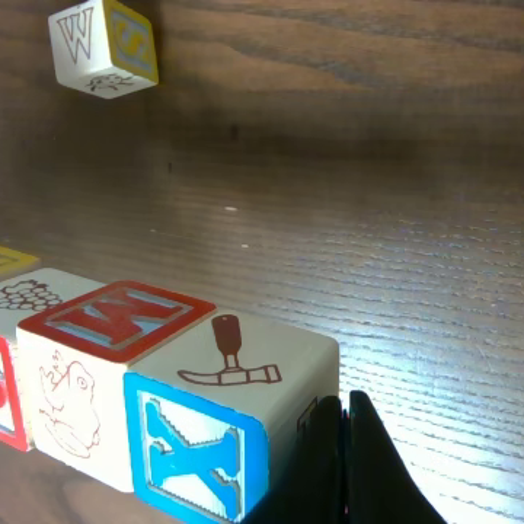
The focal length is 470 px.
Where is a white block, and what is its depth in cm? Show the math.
Position in the image: (99, 34)
Endpoints: (53, 56), (152, 41)
Size in the image = sqrt((152 - 53)**2 + (56 - 41)**2) = 100 px
Physical size ~ 4.1 cm
Distance = focal length * physical size / size in the image = 470 * 4.1 / 100 = 19.3 cm
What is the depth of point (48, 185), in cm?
24.5
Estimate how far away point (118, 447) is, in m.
0.088
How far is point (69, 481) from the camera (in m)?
0.258
